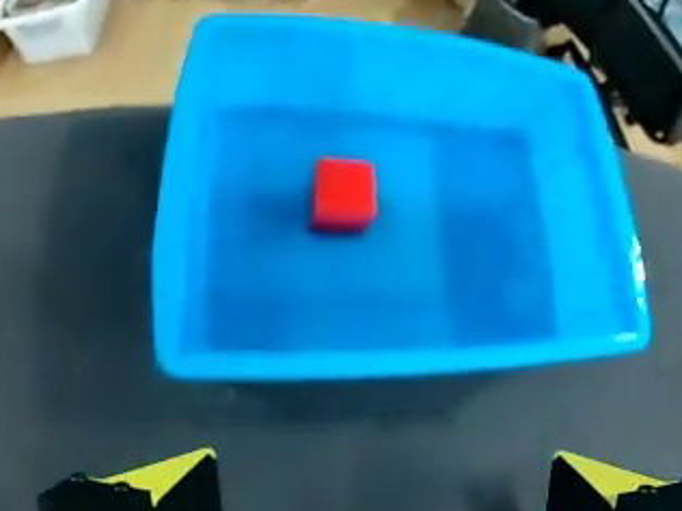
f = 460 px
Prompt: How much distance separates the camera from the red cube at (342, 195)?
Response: 22.1 centimetres

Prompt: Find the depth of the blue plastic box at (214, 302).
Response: 22.4 centimetres

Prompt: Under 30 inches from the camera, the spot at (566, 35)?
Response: no

